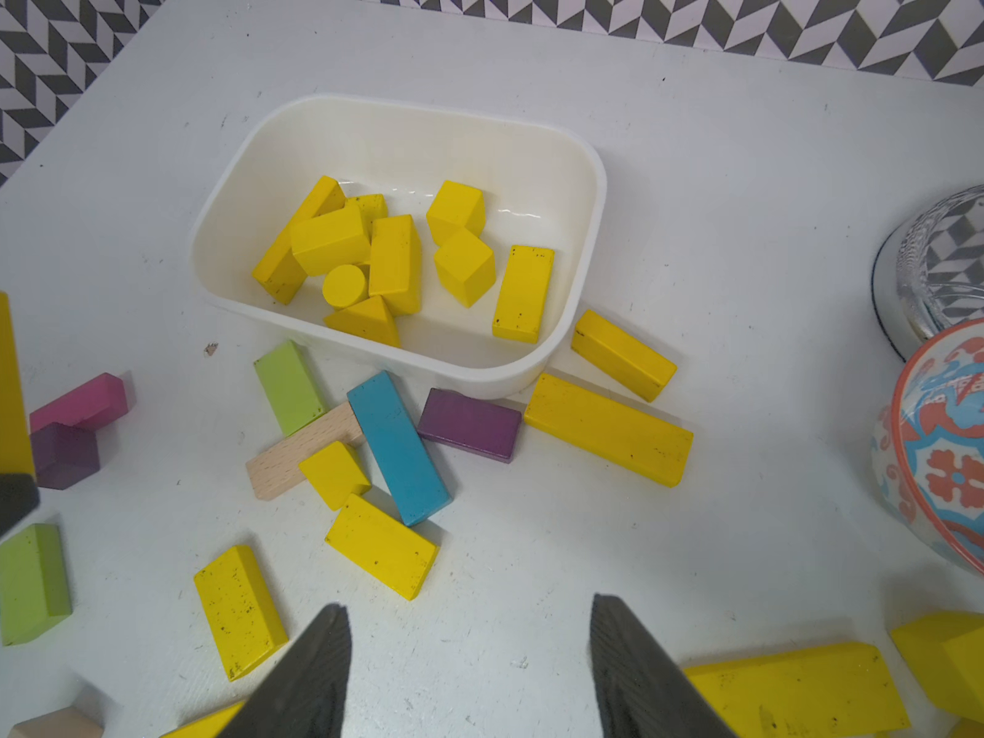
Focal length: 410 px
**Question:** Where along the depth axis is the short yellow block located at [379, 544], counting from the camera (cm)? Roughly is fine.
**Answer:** It's roughly 24 centimetres from the lens.

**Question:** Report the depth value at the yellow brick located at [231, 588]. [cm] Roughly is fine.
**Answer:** The depth is 24 centimetres.

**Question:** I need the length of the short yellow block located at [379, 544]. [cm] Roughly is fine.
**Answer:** close to 6 centimetres

